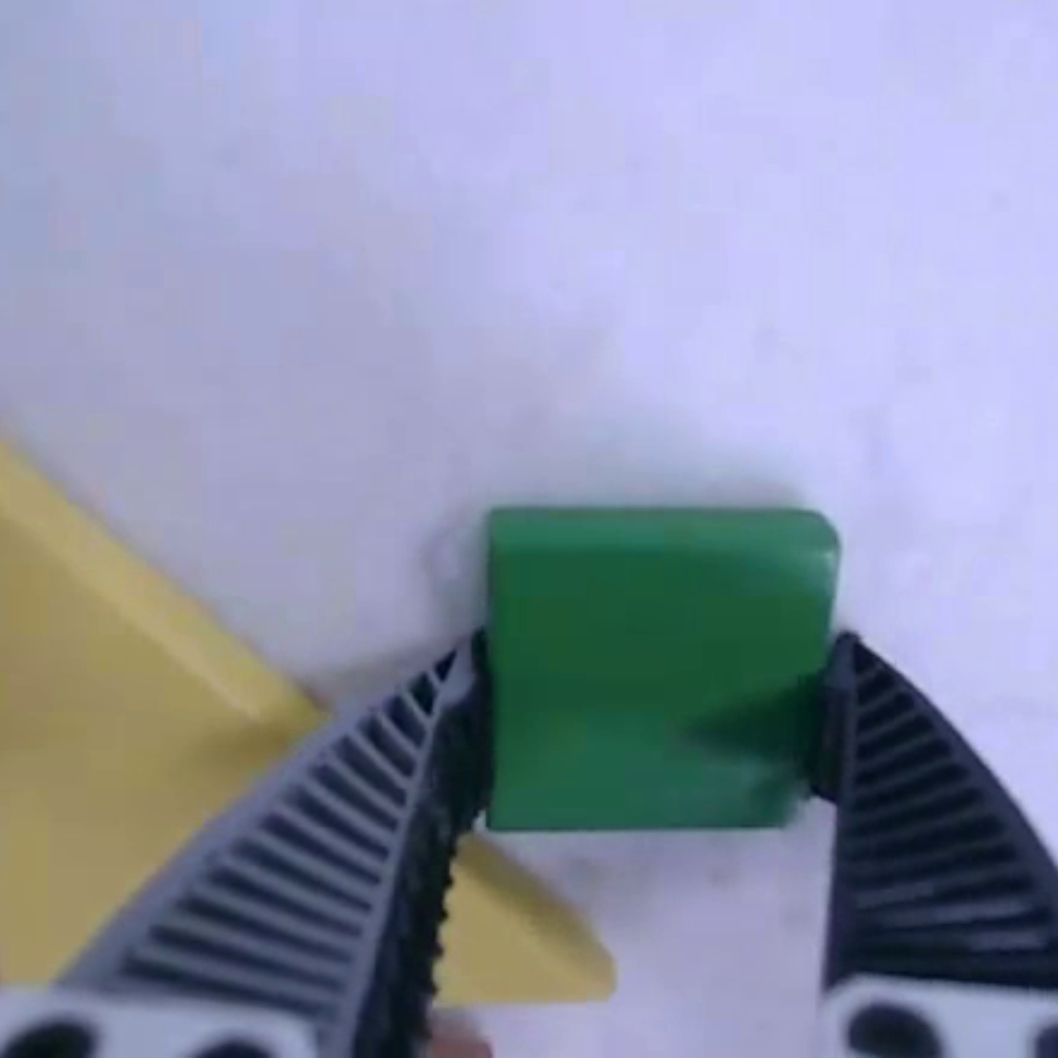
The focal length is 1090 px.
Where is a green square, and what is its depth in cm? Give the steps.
Location: (660, 636)
Endpoints: (494, 668), (818, 668)
Span in pixels = 818 - 494 = 324 px
True span ≈ 3.4 cm
Depth = focal length × true span / span in pixels = 1090 × 3.4 / 324 = 11.4 cm
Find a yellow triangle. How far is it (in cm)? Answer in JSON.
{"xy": [114, 720], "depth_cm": 12.2}
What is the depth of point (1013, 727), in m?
0.14
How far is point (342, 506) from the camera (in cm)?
12.3
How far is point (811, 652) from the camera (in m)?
0.12
